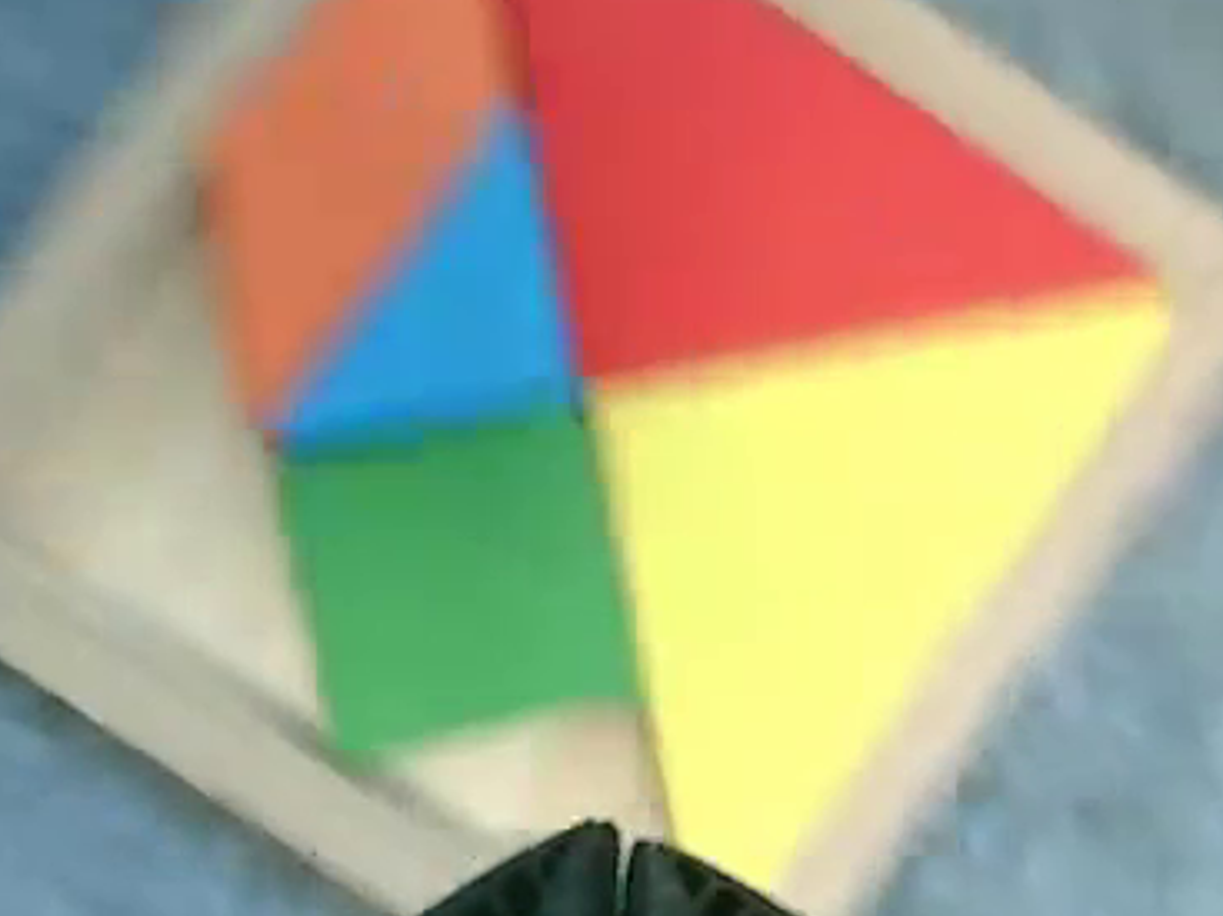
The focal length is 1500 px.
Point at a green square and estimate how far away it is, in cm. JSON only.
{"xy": [461, 581], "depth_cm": 17.0}
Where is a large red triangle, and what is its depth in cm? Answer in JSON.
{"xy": [724, 161], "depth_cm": 17.0}
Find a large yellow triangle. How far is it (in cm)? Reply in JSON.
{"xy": [841, 574], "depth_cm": 17.3}
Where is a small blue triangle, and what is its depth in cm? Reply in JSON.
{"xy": [441, 328], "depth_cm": 16.9}
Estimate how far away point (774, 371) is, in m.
0.171
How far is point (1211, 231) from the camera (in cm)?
17.5
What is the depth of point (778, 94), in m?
0.170
